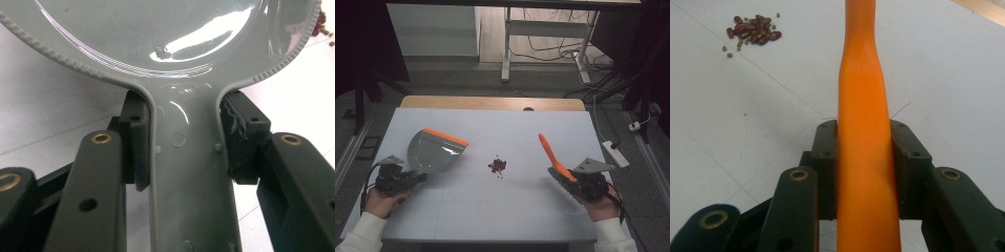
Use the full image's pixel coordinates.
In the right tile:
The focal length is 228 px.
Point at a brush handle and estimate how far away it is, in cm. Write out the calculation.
Location: (863, 105)
Opposite edges: (838, 127), (889, 125)
Size in the image = √((889 − 838)² + (127 − 125)²) = 51 px
True size ≈ 2.1 cm
Distance from the camera = focal length × true size ÷ size in the image = 228 × 2.1 ÷ 51 = 9.4 cm
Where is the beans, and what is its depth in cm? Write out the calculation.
Location: (752, 28)
Opposite edges: (728, 35), (770, 25)
Size in the image = √((770 − 728)² + (35 − 25)²) = 43 px
True size ≈ 4.8 cm
Distance from the camera = focal length × true size ÷ size in the image = 228 × 4.8 ÷ 43 = 25.5 cm
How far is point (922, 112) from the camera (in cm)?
23.5
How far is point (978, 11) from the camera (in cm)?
37.3
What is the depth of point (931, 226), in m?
0.072
